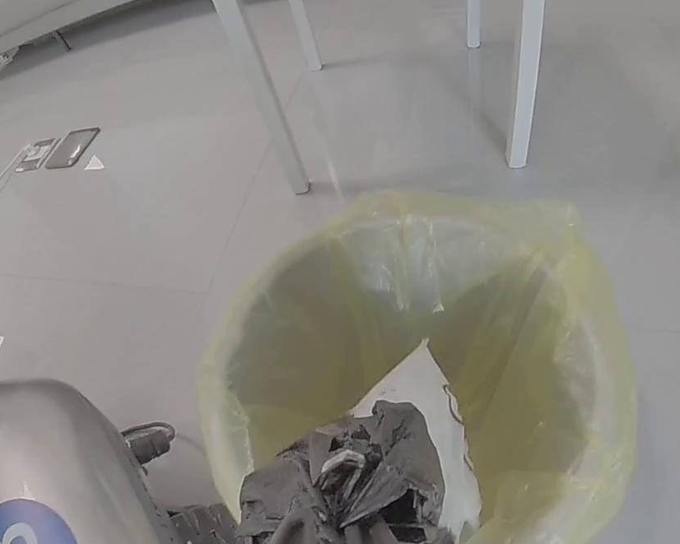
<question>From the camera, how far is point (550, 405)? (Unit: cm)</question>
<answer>About 22.1 cm.</answer>
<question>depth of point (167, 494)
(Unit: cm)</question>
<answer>About 44.2 cm.</answer>
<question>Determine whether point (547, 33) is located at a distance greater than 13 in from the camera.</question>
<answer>Yes.</answer>
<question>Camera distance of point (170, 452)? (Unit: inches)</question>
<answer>About 18.5 in.</answer>
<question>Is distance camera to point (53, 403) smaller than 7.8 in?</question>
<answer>No.</answer>
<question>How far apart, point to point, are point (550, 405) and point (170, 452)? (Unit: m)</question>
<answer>About 0.435 m.</answer>
